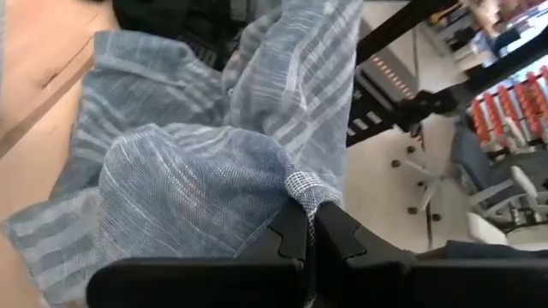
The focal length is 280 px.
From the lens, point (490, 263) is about thirty-five millimetres away.
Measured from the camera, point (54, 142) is two hundred sixty-eight millimetres away.
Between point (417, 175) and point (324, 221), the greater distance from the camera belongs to point (417, 175).
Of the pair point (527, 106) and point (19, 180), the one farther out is point (527, 106).
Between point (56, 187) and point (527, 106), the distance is four thousand sixty-eight millimetres.
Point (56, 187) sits two hundred fifty-seven millimetres from the camera.
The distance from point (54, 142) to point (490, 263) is three hundred thirty-nine millimetres.
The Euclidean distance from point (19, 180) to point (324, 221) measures two hundred ninety-three millimetres.
